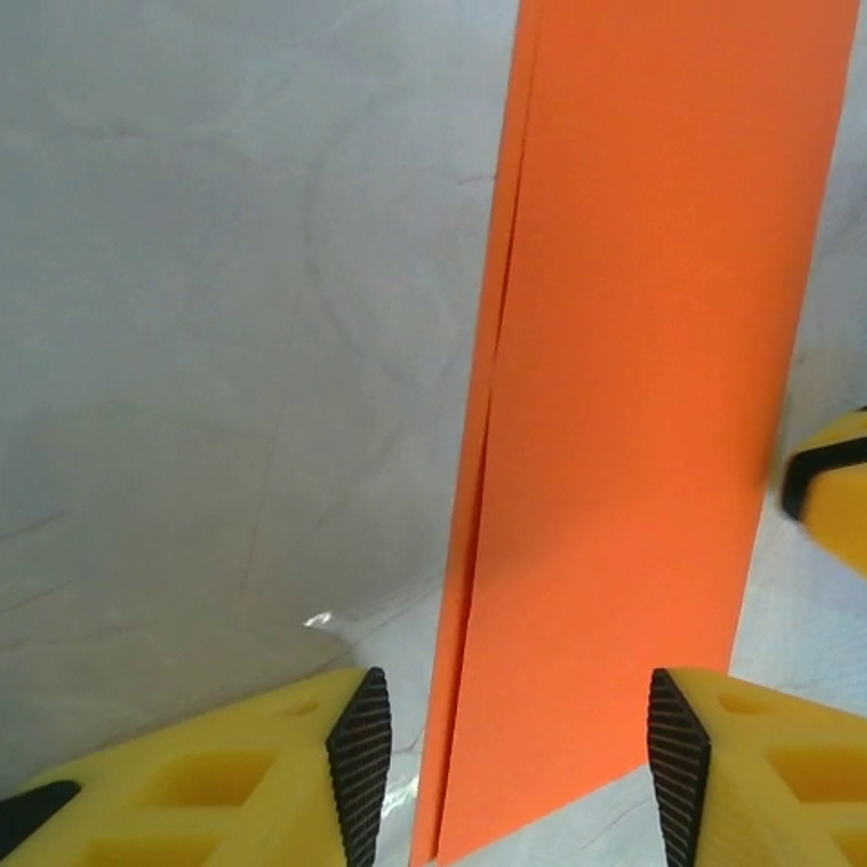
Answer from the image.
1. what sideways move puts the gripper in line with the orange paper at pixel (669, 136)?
right: 25 mm
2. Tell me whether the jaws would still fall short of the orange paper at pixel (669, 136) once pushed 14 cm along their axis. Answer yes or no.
no
